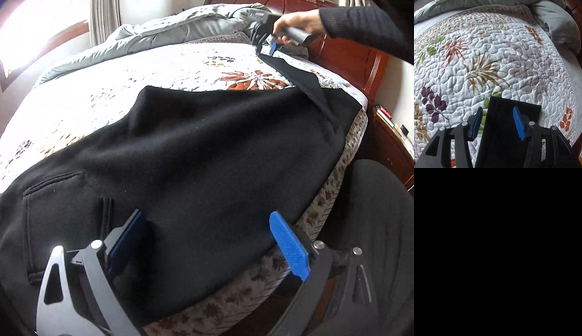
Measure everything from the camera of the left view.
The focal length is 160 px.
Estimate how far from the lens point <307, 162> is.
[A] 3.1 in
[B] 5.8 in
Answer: [B]
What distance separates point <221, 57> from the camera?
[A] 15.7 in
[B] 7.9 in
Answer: [A]
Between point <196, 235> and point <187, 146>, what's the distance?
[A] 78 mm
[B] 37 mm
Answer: [A]
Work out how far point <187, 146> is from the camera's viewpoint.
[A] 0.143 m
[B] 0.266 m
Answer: [A]
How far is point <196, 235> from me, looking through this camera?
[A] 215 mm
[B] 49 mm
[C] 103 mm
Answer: [C]
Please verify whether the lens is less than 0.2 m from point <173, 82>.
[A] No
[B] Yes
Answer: [A]
